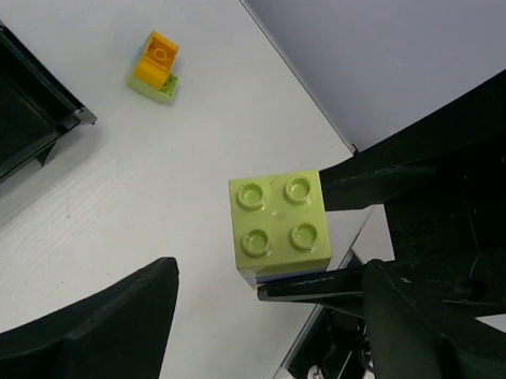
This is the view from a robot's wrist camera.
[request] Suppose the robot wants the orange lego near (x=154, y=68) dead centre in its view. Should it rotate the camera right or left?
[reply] left
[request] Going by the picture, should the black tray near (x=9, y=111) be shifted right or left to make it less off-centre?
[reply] right
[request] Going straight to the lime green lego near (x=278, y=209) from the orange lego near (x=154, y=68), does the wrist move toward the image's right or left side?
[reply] right
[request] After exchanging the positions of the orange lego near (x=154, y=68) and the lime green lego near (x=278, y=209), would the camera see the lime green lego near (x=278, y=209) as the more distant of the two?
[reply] yes
